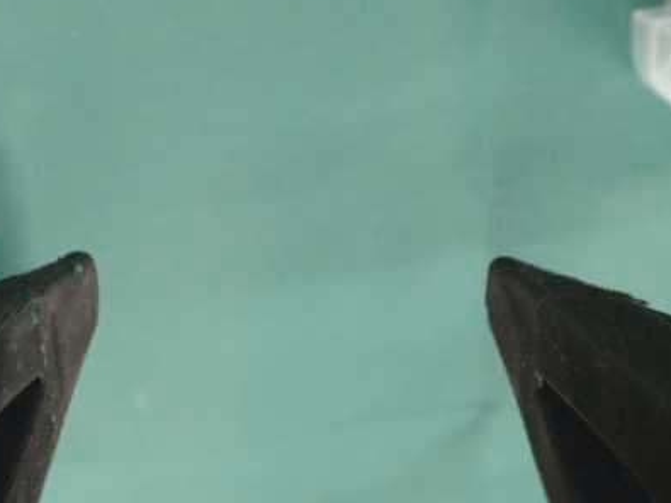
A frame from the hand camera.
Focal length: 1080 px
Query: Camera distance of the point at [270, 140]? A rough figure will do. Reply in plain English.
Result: About 39 centimeters.
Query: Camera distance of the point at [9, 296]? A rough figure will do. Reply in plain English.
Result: About 14 centimeters.
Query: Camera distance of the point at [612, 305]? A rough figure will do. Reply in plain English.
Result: About 13 centimeters.
